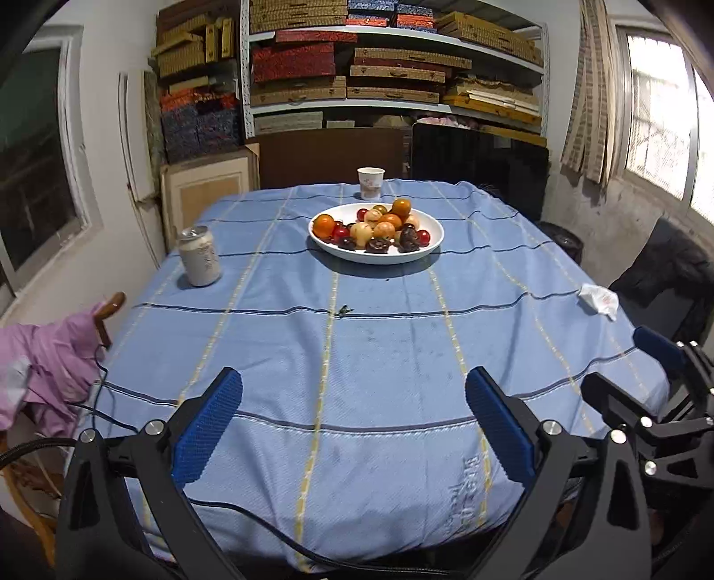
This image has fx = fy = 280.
delta depth the fruits @ (379, 229) vs the can @ (200, 254)?
a: 164 mm b: 90 mm
b

Checking: how far is the can @ (200, 254) from the fruits @ (379, 229)?
a: 161 mm b: 307 mm
b

Distance of pixel (273, 495) from the lens?
a: 22 mm b: 44 mm c: 175 mm d: 88 mm
c

depth from camera for pixel (429, 424)
a: 951 mm b: 474 mm c: 1911 mm d: 236 mm
d

Now find how far pixel (300, 192) is from pixel (412, 236).
a: 1001 mm b: 468 mm
b

